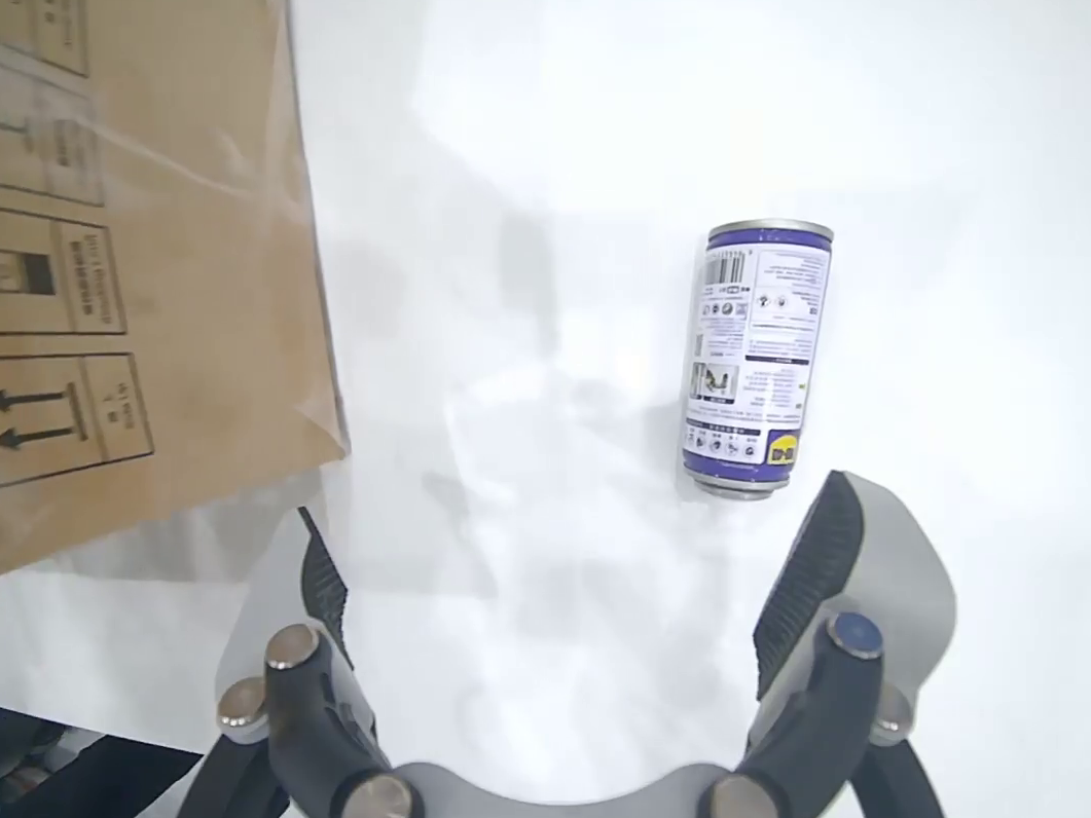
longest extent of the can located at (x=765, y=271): 10.4 centimetres
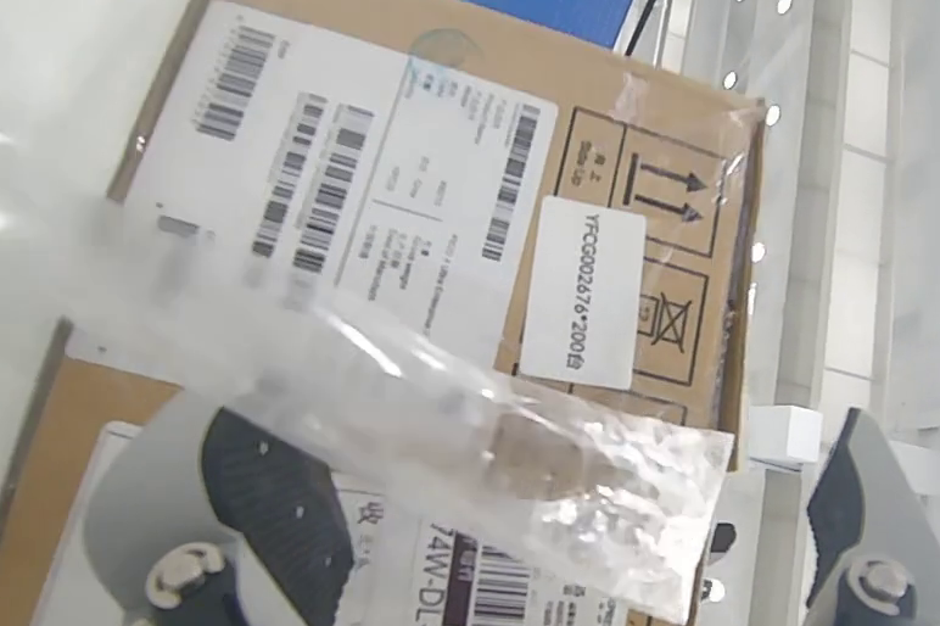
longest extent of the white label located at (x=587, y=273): 5.0 centimetres
